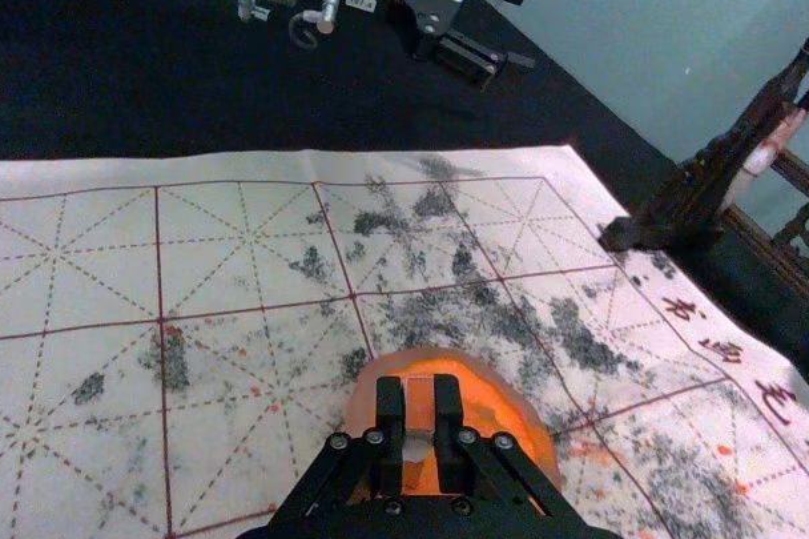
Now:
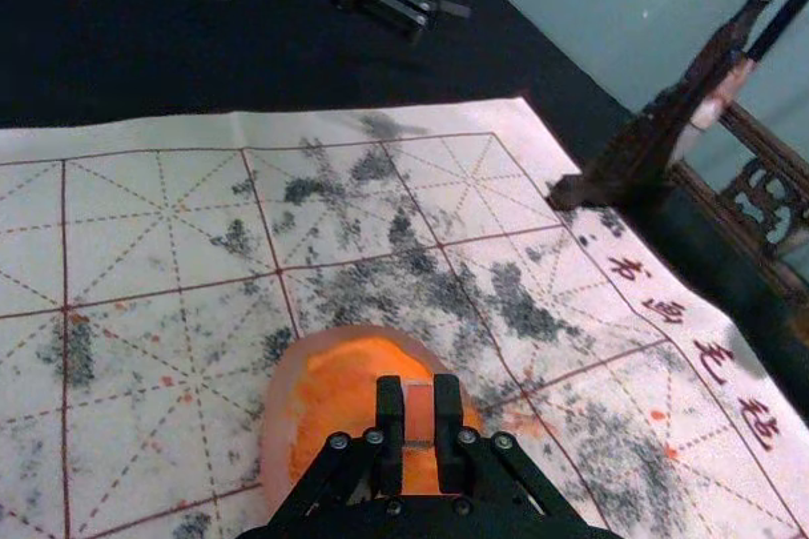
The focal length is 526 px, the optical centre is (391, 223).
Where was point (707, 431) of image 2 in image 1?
[775, 470]
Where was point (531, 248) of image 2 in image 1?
[587, 285]
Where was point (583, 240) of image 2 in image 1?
[636, 280]
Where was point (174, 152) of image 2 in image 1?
[253, 184]
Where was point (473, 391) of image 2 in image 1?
[540, 418]
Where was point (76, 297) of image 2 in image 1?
[170, 310]
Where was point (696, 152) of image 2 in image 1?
[748, 197]
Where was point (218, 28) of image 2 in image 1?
[288, 75]
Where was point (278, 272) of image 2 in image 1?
[352, 296]
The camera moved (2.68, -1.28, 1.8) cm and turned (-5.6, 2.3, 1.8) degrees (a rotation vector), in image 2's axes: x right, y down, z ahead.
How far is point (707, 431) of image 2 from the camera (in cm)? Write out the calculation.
Match in image 1: (775, 470)
Lens distortion: small
Corrected for the turn = (775, 470) rotated by (5.6, -2.3, -1.8) degrees = (736, 393)
Parallax in y = 393 - 431 = -38 px
Pixels from centre = 393 - 223 = 170 px
Depth = (focal length * move down - pixels from centre * move ahead) / parallax = (526 * (-1.28) - 170 * 1.8) / (-38) = (-673.28 - 306) / (-38) = -979.28 / (-38) = 25.8 cm
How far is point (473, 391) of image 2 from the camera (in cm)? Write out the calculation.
Match in image 1: (540, 418)
Lens distortion: small
Corrected for the turn = (540, 418) rotated by (5.6, -2.3, -1.8) degrees = (518, 356)
Parallax in x = 518 - 473 = 45 px
Pixels from centre = 518 - 391 = 127 px
Depth = (focal length * move right - pixels from centre * move ahead) / parallax = (526 * 2.68 - 127 * 1.8) / 45 = (1409.68 - 228.6) / 45 = 1181.08 / 45 = 26.2 cm
